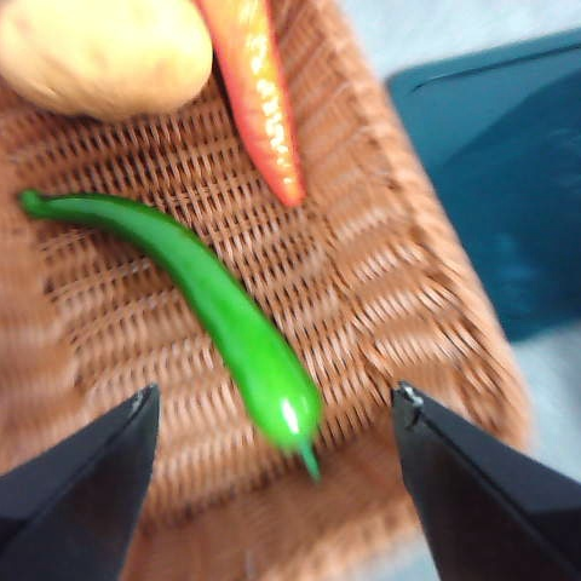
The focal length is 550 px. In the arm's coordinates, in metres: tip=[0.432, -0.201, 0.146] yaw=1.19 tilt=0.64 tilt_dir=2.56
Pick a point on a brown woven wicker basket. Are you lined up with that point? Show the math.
Brown woven wicker basket: pixel (55, 320)
Spot straight below the gripper: (239, 421)
Error right in the picture ≈ -0.081 m
Error up in the picture ≈ 0.043 m
Picture right, in the arm's axes = (cos(yaw), sin(yaw)) = (cos(1.19), sin(1.19)) = (0.372, 0.928)
Picture up, in the arm's axes = (-sin(yaw), cos(yaw)) = (-0.928, 0.372)
Move = error right × picture right + error up × picture up = -0.081 × (0.372, 0.928) + 0.043 × (-0.928, 0.372) = (-0.070, -0.059) m
New position = tip + move = (0.432, -0.201) + (-0.070, -0.059) = (0.362, -0.260) m
Length of the move = √((-0.070)² + (-0.059)²) = 0.092 m
Lined up (within 0.02 m)? 0.092 ≥ 0.02, so no
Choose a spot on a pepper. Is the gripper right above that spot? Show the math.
Pepper: pixel (237, 23)
Spot straight below the gripper: (239, 421)
Error right in the picture ≈ -0.006 m
Error up in the picture ≈ 0.171 m
Picture right, in the arm's axes = (cos(yaw), sin(yaw)) = (cos(1.19), sin(1.19)) = (0.372, 0.928)
Picture up, in the arm's axes = (-sin(yaw), cos(yaw)) = (-0.928, 0.372)
Move = error right × picture right + error up × picture up = -0.006 × (0.372, 0.928) + 0.171 × (-0.928, 0.372) = (-0.161, 0.058) m
New position = tip + move = (0.432, -0.201) + (-0.161, 0.058) = (0.271, -0.143) m
Length of the move = √((-0.161)² + 0.058²) = 0.171 m
Lined up (within 0.02 m)? 0.171 ≥ 0.02, so no
